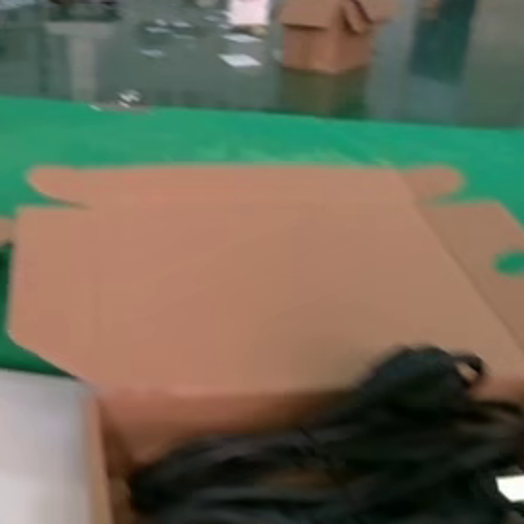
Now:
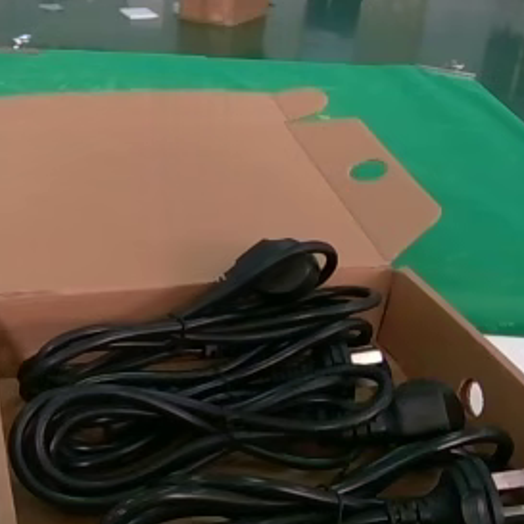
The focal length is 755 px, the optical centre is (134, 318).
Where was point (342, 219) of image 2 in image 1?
[484, 317]
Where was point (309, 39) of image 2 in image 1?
[414, 87]
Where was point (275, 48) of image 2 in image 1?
[378, 96]
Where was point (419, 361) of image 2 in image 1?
out of view
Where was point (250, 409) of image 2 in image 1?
out of view
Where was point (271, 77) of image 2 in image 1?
[389, 142]
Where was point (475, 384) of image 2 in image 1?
out of view
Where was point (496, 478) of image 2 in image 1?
out of view
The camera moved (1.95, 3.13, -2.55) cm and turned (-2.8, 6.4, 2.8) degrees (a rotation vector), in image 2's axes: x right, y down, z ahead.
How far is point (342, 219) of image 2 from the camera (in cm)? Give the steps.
In image 1: (484, 317)
Lens distortion: small
Without the rotation = (484, 317) rotated by (2.8, -6.4, -2.8) degrees = (385, 267)
Shift in y = 267 - 219 = 48 px
Pixels from centre = 267 - 318 = -51 px
Depth = (focal length · move down - pixels from centre · move ahead) / shift = (755 · 3.13 - (-51) · (-2.55)) / 48 = (2363.15 - 130.05) / 48 = 2233.1 / 48 = 46.5 cm
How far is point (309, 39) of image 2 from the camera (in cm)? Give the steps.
In image 1: (414, 87)
Lens distortion: small
Without the rotation = (414, 87) rotated by (2.8, -6.4, -2.8) degrees = (313, 43)
Shift in x = 313 - 309 = 4 px, too small to triangulate
Depth ≈ 334.7 cm
